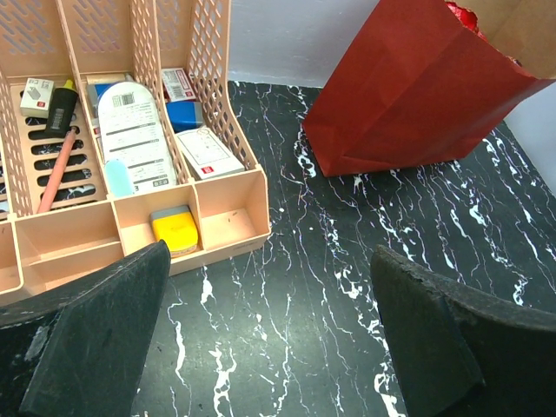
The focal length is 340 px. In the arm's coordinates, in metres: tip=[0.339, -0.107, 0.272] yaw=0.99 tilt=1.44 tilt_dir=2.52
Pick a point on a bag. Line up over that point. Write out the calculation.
Bag: at (417, 95)
Where the gripper would land: (198, 352)
Error right in the image ~ 0.191 m
Error up in the image ~ 0.247 m
Image right, in the arm's axes = (cos(yaw), sin(yaw)) = (cos(0.99), sin(0.99)) = (0.549, 0.836)
Image up, in the arm's axes = (-sin(yaw), cos(yaw)) = (-0.836, 0.549)
Move = error right * image right + error up * image up = 0.191 * (0.549, 0.836) + 0.247 * (-0.836, 0.549) = (-0.102, 0.295) m
Goal = tip + move = (0.339, -0.107) + (-0.102, 0.295) = (0.237, 0.188) m
Length of the move = sqrt((-0.102)**2 + 0.295**2) = 0.312 m
Lined up already (within 0.02 m)? 0.312 >= 0.02, so no
